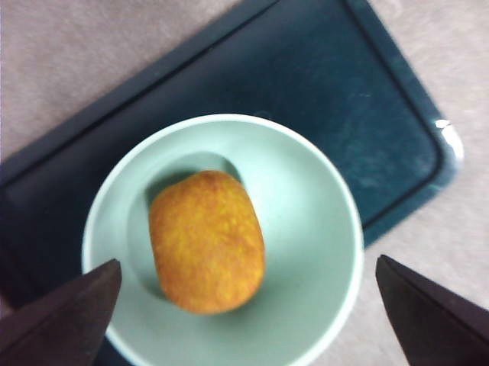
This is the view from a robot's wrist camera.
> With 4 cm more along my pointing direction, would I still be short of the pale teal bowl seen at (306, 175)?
Yes.
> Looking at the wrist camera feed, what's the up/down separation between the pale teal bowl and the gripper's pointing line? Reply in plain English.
For the arm to point straight at the pale teal bowl, its up/down shift in the gripper's own frame is 1.2 cm up.
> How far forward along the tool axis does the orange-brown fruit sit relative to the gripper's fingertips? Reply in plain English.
The remaining forward travel before the fingers are even with the orange-brown fruit is 3.6 cm.
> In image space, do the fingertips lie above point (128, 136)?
No.
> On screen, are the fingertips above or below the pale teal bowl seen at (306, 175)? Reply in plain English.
The fingertips appear below the pale teal bowl seen at (306, 175) in the camera image.
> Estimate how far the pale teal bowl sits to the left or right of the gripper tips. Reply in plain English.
With respect to the gripper tips, the lateral displacement of the pale teal bowl is 2.8 cm to the right.
